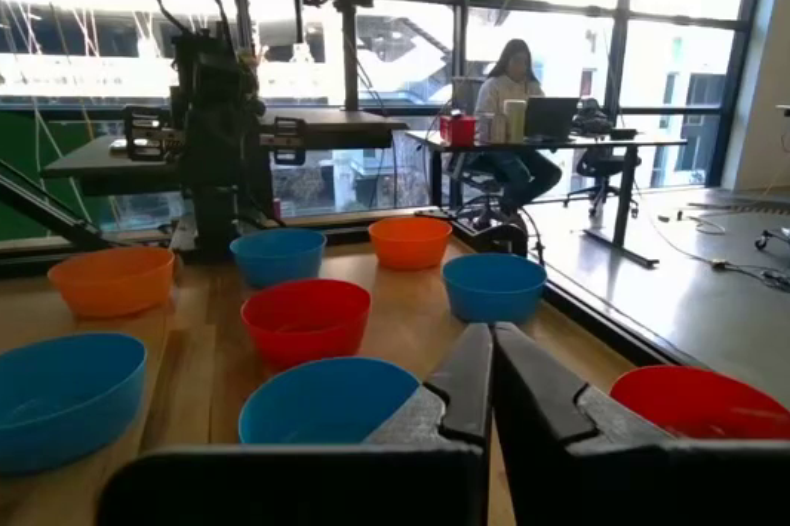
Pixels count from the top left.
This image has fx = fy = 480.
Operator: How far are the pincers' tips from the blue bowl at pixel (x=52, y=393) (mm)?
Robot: 430
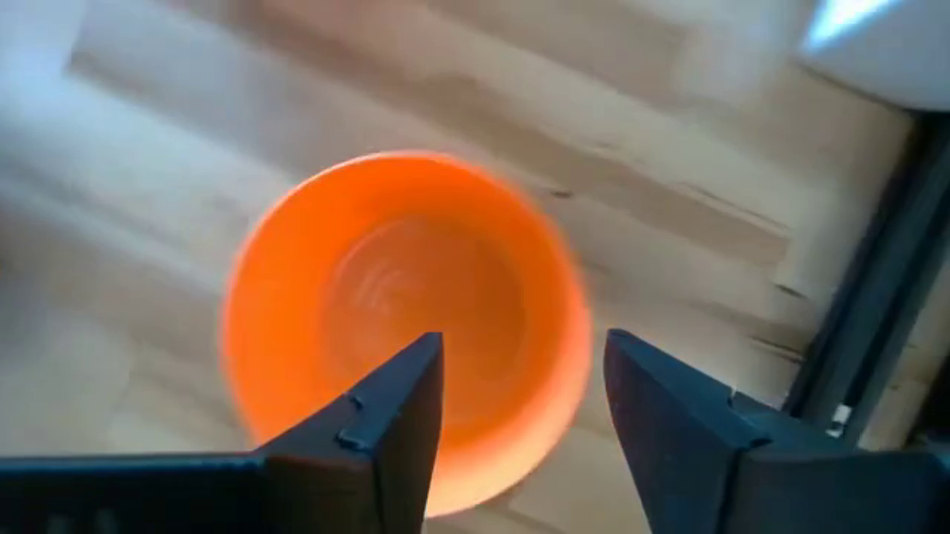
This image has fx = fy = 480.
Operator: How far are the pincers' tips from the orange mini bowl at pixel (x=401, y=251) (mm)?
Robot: 105
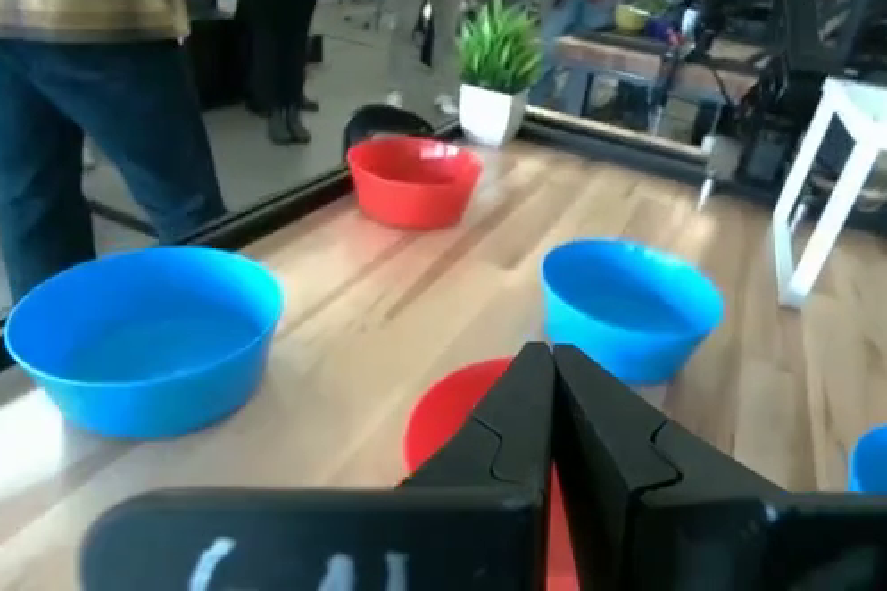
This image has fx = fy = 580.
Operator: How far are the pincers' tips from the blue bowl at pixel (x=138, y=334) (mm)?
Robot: 313
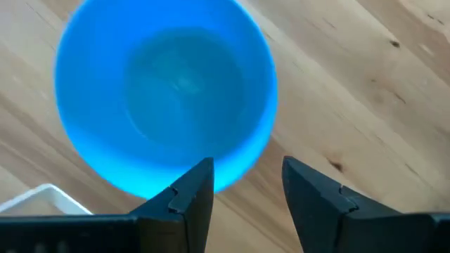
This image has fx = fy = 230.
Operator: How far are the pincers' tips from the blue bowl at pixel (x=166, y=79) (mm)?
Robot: 94
